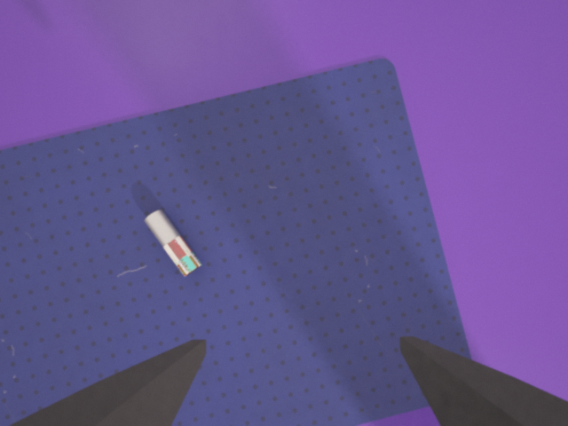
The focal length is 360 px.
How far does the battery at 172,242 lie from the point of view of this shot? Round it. About 25cm.
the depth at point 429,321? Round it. About 26cm.
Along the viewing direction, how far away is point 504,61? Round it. About 27cm.
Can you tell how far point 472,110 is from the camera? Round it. About 27cm.
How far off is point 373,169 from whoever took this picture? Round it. About 27cm.
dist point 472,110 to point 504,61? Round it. About 5cm.
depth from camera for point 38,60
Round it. About 28cm.
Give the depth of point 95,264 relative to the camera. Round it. About 27cm.
